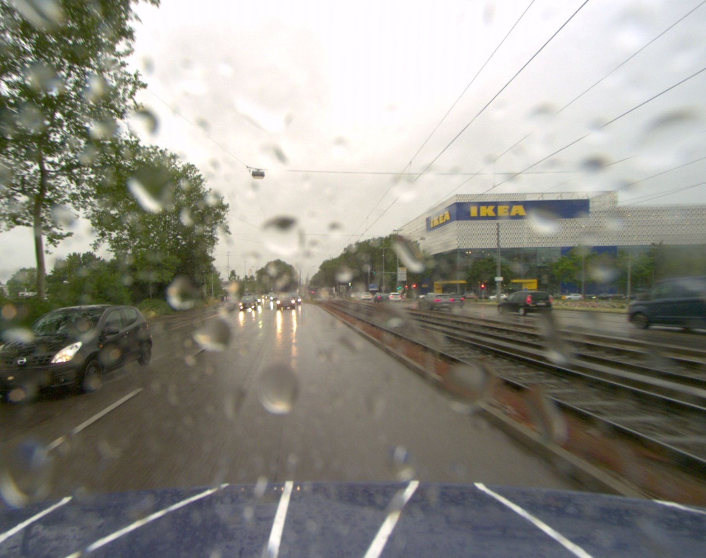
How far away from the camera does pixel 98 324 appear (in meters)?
6.56

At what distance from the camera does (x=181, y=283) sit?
3259 centimetres

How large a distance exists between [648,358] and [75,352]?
12085 millimetres

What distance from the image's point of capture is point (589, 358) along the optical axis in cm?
1042

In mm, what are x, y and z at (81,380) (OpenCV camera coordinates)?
(-4351, 1604, 5175)

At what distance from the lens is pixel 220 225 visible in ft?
109

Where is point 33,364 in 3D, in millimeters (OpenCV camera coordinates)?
(-4858, 1291, 4820)

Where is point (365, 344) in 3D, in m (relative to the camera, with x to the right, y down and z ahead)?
(0.26, 1.93, 11.04)

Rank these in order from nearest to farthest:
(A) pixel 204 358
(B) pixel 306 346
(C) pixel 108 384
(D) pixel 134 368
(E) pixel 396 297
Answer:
(C) pixel 108 384
(D) pixel 134 368
(A) pixel 204 358
(B) pixel 306 346
(E) pixel 396 297

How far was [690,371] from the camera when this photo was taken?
8.85m

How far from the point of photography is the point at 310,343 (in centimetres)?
1133

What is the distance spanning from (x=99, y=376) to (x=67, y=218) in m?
18.2

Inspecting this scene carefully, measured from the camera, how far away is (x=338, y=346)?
422 inches

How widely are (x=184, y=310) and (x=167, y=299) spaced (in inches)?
75.2

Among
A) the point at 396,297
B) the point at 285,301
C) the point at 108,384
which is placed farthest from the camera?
the point at 396,297

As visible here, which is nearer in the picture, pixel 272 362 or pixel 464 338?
pixel 272 362

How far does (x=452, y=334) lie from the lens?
14.5 meters

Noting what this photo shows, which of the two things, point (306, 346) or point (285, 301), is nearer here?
point (306, 346)

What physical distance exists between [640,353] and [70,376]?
13055 mm

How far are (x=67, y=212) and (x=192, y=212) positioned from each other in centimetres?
1372

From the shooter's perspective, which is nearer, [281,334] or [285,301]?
[281,334]

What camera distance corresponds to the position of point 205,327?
18510 millimetres

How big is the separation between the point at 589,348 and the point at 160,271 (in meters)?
26.3
